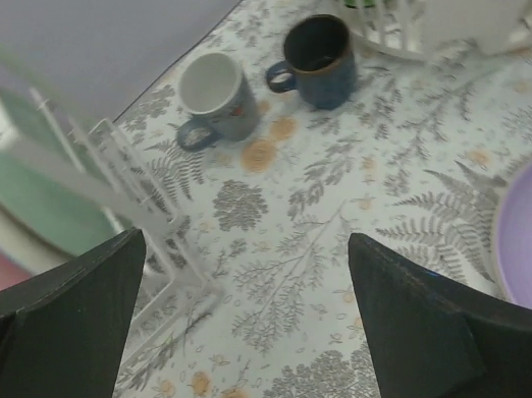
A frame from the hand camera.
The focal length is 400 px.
To switch this shot from landscape to portrait, suppose you rotate it a quarter turn to the left, counterclockwise. Would the dark blue mug at pixel (317, 57) then sit below or above the grey mug at pixel (217, 99)?
above

Would at least one of these be false in the camera view: 'the dark blue mug at pixel (317, 57) is left of the gripper', 'the gripper is right of the dark blue mug at pixel (317, 57)'?
yes

